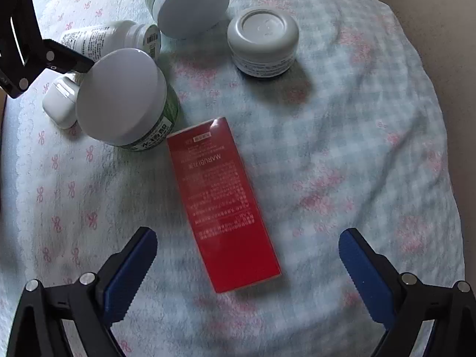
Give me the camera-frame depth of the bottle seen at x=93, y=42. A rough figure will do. 14 centimeters, roughly.
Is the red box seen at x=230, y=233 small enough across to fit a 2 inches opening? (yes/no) Yes.
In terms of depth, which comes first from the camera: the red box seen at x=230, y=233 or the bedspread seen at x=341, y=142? That would be the red box.
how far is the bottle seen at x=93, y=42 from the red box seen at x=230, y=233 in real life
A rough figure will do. 19 centimeters
